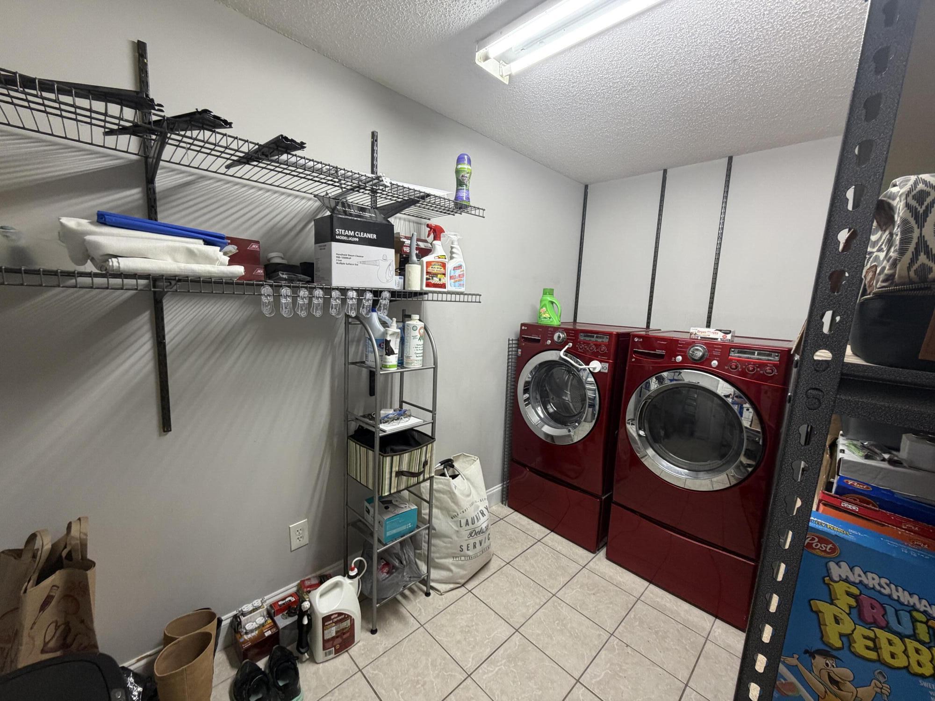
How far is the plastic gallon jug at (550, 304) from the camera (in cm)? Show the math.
Opposite edges: (551, 288), (548, 325)
True span parallel to the image plane ≈ 25.4 cm
Span in pixels = √((551 - 548)² + (325 - 288)²) = 37 px
Focal length ≈ 380 px
Depth = focal length · true span / span in pixels = 380 · 25.4 / 37 = 260.9 cm
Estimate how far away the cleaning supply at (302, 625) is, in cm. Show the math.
Opposite edges: (304, 597), (302, 661)
True span parallel to the image plane ≈ 25.9 cm
Span in pixels = √((304 - 302)² + (661 - 597)²) = 64 px
Depth = focal length · true span / span in pixels = 380 · 25.9 / 64 = 153.8 cm
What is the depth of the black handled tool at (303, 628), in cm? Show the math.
Opposite edges: (305, 597), (302, 660)
True span parallel to the image plane ≈ 25.8 cm
Span in pixels = √((305 - 302)² + (660 - 597)²) = 63 px
Depth = focal length · true span / span in pixels = 380 · 25.8 / 63 = 155.6 cm
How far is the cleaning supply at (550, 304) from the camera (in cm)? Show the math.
Opposite edges: (550, 288), (548, 325)
True span parallel to the image plane ≈ 25.5 cm
Span in pixels = √((550 - 548)² + (325 - 288)²) = 37 px
Depth = focal length · true span / span in pixels = 380 · 25.5 / 37 = 261.9 cm
